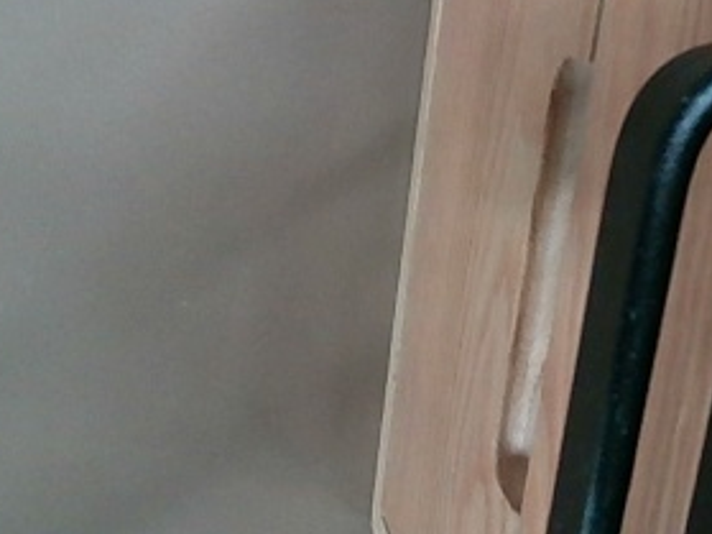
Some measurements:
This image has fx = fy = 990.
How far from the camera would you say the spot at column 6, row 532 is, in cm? roughly 42.2 cm
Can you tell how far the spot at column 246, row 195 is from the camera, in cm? roughly 39.4 cm
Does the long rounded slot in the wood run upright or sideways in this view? The slot runs mostly upright, with a slight tilt.
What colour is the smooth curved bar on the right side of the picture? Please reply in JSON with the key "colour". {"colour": "black"}
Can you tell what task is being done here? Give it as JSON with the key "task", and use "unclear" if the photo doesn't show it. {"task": "unclear"}
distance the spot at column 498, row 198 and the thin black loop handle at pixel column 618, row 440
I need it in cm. roughly 16.1 cm
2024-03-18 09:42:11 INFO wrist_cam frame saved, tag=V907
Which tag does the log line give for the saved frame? The saved frame's tag is V907.
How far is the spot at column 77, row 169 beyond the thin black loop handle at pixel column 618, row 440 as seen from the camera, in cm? roughly 24.1 cm
